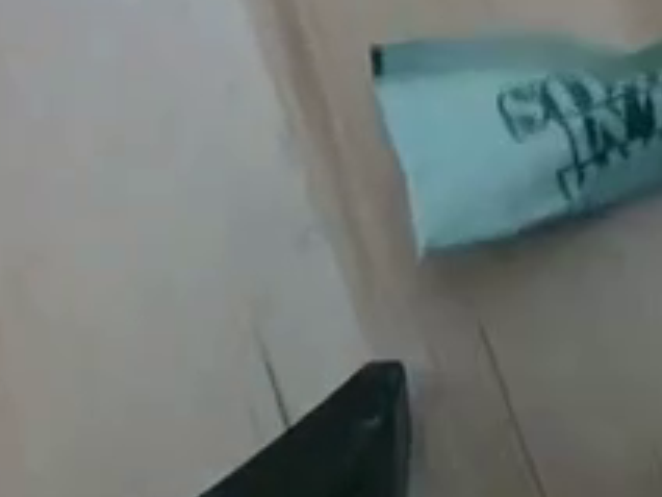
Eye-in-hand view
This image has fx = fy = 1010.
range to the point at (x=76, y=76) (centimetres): 11.5
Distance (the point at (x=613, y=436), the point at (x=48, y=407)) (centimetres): 5.6
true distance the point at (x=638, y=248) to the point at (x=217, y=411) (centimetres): 4.7
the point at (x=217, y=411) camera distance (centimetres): 10.4
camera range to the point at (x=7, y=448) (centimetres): 10.4
